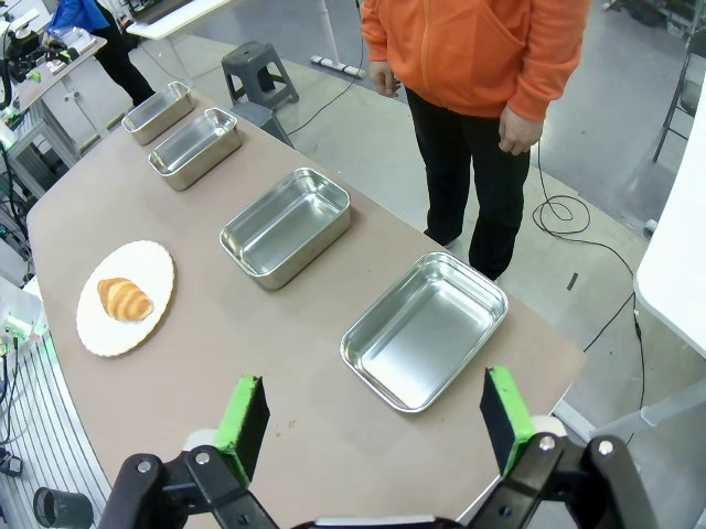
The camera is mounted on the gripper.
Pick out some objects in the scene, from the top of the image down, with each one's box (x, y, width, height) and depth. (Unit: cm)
1. gray plastic stool: [222, 41, 77, 68], 187.4 cm
2. silver metal tray: [121, 82, 74, 62], 91.5 cm
3. gray plastic stool: [231, 101, 62, 47], 155.3 cm
4. white table: [555, 102, 151, 339], 46.4 cm
5. silver metal tray: [149, 108, 93, 83], 78.6 cm
6. silver metal tray: [220, 169, 131, 121], 61.8 cm
7. white plate: [76, 240, 98, 116], 63.6 cm
8. silver metal tray: [341, 252, 166, 160], 49.3 cm
9. croissant: [97, 278, 56, 44], 56.3 cm

